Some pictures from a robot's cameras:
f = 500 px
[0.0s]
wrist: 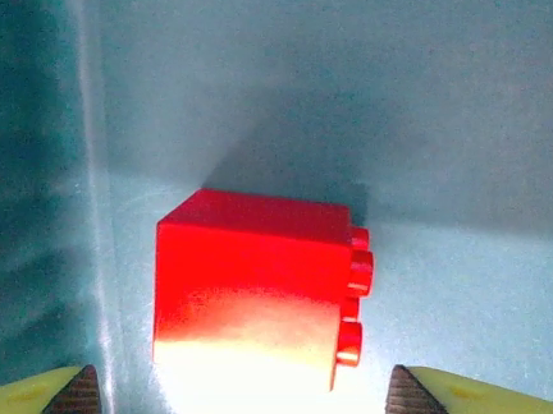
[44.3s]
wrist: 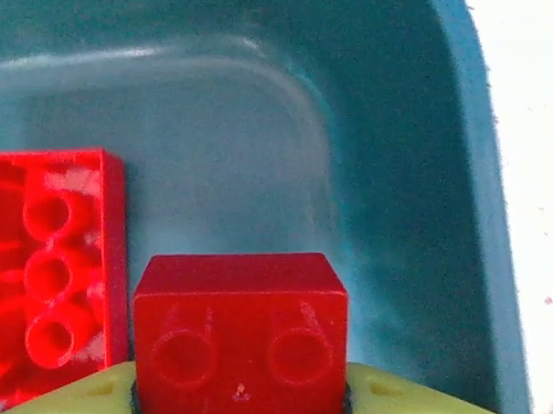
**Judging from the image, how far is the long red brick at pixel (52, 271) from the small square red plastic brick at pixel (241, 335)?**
Around 3.0 inches, point to point.

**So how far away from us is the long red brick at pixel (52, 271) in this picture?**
Around 4.9 inches.

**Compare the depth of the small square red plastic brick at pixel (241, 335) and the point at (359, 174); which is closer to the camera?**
That's the small square red plastic brick at pixel (241, 335).

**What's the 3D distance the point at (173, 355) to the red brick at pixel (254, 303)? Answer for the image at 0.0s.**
approx 0.9 inches

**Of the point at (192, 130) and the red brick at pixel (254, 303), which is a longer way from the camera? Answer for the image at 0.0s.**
Farther: the point at (192, 130)

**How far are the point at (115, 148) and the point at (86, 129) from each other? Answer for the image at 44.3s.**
~0.4 inches

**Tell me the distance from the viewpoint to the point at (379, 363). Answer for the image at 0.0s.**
Roughly 5.3 inches from the viewpoint.

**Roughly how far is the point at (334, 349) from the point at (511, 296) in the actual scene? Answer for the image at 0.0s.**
They're about 2.1 inches apart.

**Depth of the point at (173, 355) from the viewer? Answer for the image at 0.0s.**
4.1 inches.

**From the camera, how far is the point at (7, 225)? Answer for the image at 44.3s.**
That's 5.0 inches.

